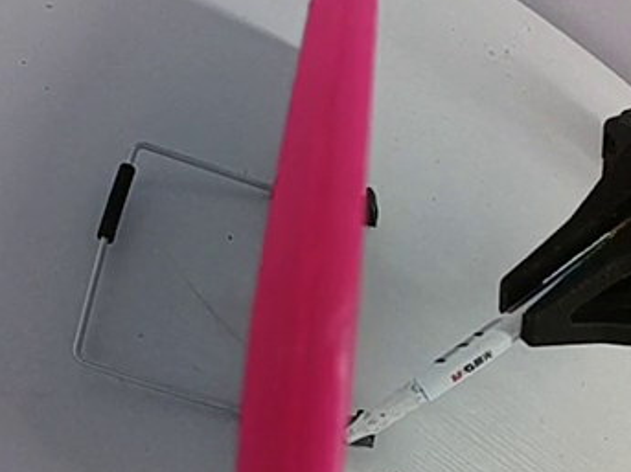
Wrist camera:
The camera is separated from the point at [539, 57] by 65.7 cm.
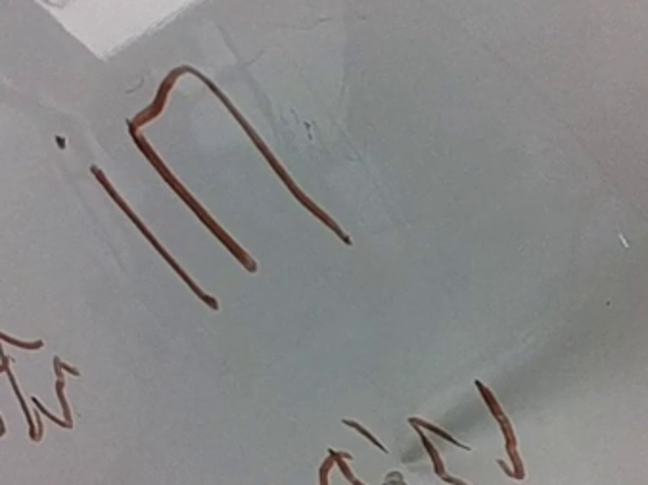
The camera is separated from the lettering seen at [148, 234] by 14.2 cm.
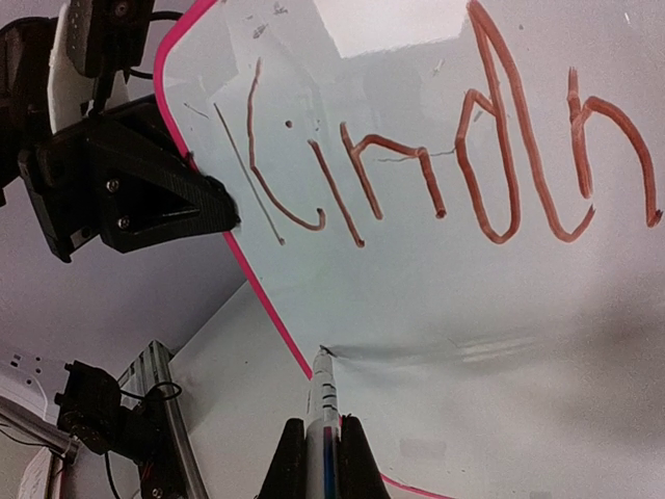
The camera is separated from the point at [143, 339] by 54.2 cm.
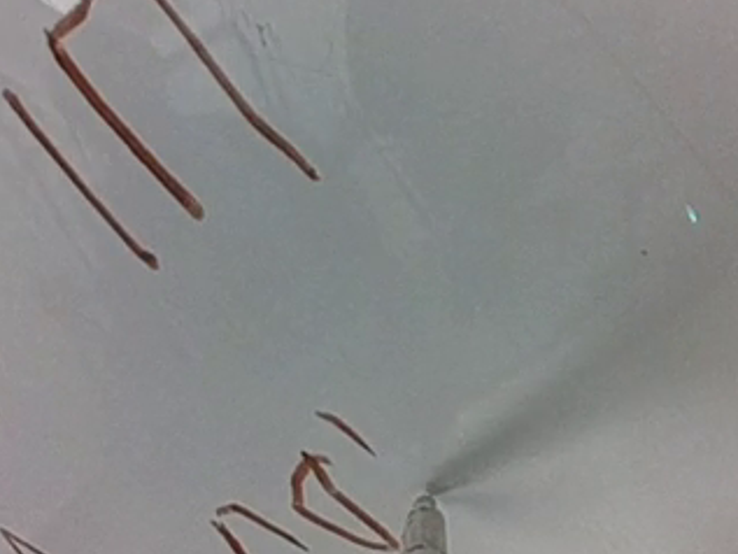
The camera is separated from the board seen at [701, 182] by 11.9 cm.
